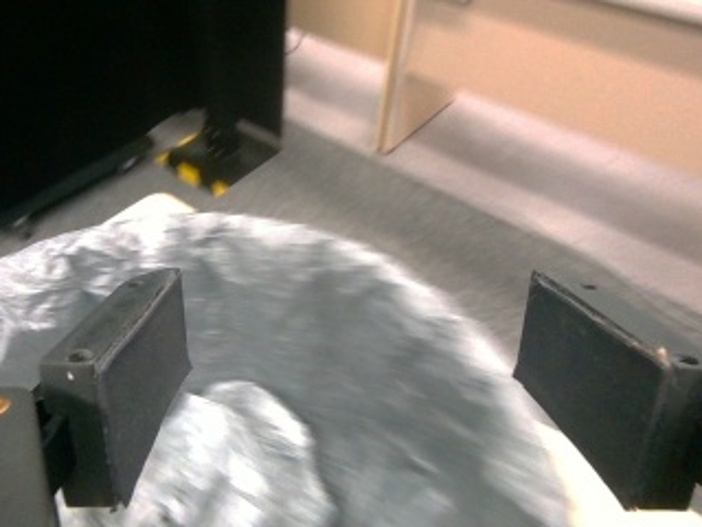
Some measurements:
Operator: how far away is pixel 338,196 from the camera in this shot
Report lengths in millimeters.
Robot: 1622 mm
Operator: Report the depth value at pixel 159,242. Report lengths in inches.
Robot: 8.1 in
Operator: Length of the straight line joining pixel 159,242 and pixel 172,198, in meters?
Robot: 1.405 m
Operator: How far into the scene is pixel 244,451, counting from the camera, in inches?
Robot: 8.5 in
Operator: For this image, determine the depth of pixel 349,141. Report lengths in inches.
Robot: 73.1 in
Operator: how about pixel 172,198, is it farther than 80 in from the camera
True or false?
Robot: false
